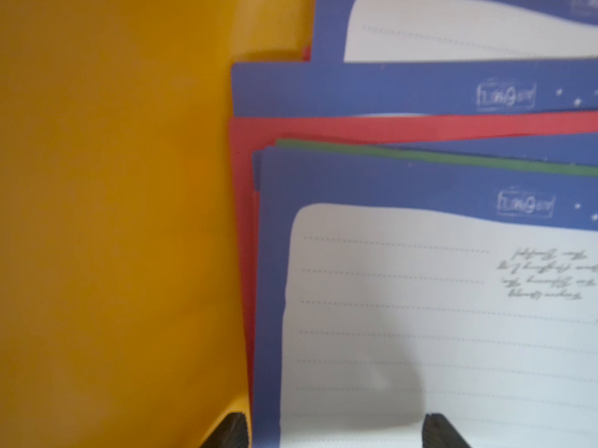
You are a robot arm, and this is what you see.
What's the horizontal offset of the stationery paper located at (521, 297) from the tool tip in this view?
It comes to 2.4 inches right.

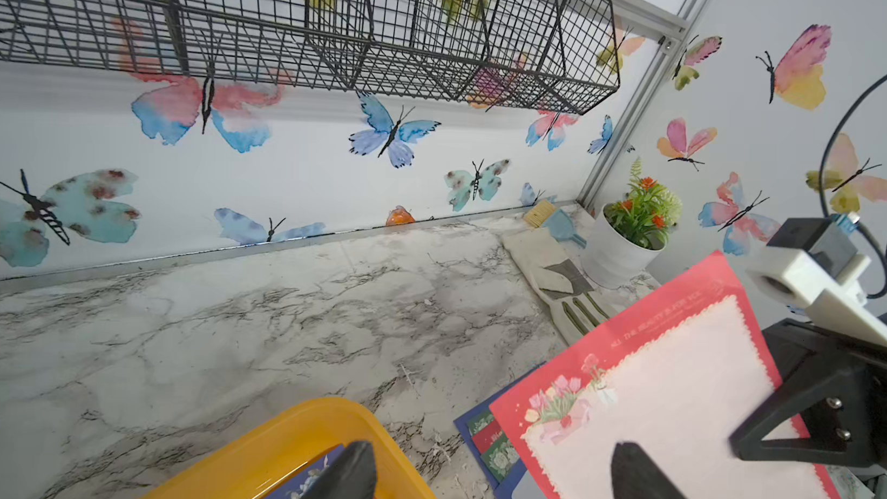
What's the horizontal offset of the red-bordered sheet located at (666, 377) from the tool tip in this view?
It comes to 4.0 inches right.

